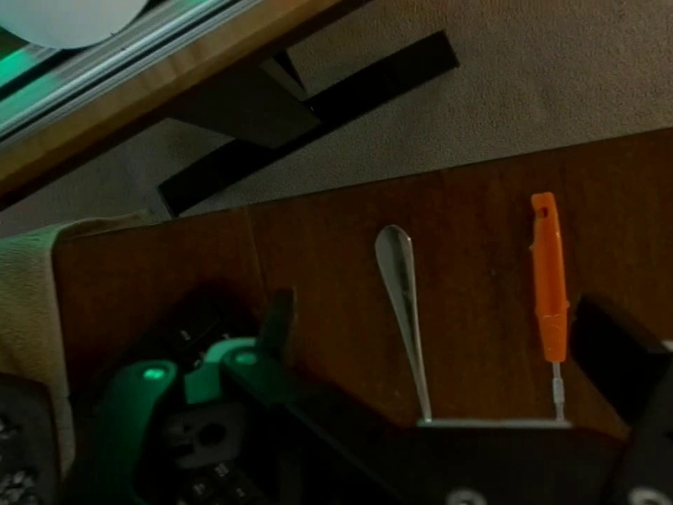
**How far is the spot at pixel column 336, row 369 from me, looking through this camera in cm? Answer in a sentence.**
The distance from the camera to the spot at pixel column 336, row 369 is 34.9 centimetres.

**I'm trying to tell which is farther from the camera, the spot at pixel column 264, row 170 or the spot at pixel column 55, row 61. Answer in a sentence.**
Between the spot at pixel column 55, row 61 and the spot at pixel column 264, row 170, the one that lies farther from the camera is the spot at pixel column 264, row 170.

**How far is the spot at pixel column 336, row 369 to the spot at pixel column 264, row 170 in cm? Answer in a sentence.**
Going straight from the spot at pixel column 336, row 369 to the spot at pixel column 264, row 170 covers 81.3 centimetres.

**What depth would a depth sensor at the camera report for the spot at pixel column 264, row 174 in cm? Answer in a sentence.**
As far as I can tell, the spot at pixel column 264, row 174 is 110.6 centimetres from the camera.

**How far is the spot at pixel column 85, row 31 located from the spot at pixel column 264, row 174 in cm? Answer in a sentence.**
The Euclidean distance from the spot at pixel column 85, row 31 to the spot at pixel column 264, row 174 measures 78.0 centimetres.

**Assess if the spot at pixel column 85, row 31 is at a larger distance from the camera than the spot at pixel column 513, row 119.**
no

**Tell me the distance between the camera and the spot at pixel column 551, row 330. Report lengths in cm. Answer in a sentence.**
In this image, the depth of the spot at pixel column 551, row 330 is roughly 31.9 centimetres.

